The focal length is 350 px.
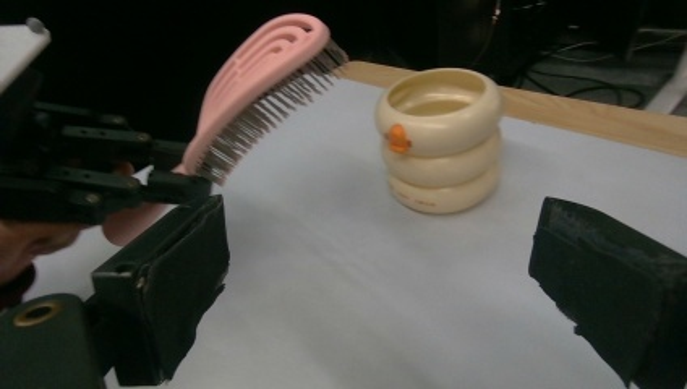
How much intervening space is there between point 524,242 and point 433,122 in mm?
119

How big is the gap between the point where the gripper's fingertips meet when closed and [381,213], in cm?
22.4

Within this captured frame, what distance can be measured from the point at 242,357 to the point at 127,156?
0.165 metres

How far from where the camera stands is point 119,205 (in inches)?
8.07

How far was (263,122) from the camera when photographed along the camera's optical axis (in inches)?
7.81

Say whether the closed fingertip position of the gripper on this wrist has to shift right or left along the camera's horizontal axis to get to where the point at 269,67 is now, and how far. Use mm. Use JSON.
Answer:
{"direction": "left", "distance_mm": 45}

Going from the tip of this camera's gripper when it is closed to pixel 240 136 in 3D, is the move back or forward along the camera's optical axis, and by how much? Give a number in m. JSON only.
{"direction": "forward", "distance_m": 0.089}

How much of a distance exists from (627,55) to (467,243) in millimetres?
1600

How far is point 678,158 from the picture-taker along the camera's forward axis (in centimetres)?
30.0

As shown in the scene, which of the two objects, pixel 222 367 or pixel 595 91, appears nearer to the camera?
pixel 222 367

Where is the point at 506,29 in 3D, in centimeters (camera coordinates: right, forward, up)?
(65.7, 140.6, 66.0)

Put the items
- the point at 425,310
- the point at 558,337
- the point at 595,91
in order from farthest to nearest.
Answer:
the point at 595,91 > the point at 425,310 > the point at 558,337

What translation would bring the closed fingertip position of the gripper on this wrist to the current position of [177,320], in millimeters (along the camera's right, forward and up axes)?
(-41, -45, -18)

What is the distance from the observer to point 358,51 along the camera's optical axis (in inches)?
59.14

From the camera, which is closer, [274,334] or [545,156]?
[274,334]

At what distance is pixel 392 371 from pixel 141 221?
199mm

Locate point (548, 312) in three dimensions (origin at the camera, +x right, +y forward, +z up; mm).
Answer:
(136, 231, -78)

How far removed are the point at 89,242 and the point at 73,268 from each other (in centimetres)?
3.7

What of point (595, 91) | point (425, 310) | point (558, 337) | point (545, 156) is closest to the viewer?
point (558, 337)

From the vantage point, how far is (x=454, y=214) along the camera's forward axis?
0.312m

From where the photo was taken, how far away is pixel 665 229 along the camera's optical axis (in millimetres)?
255

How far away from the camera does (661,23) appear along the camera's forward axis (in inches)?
53.84

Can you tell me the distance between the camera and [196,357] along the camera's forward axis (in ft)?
0.876

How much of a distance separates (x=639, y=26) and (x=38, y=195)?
1.780 meters

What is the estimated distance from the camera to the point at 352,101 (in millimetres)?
520

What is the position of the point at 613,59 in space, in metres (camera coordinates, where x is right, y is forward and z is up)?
(1.197, 1.547, 0.598)
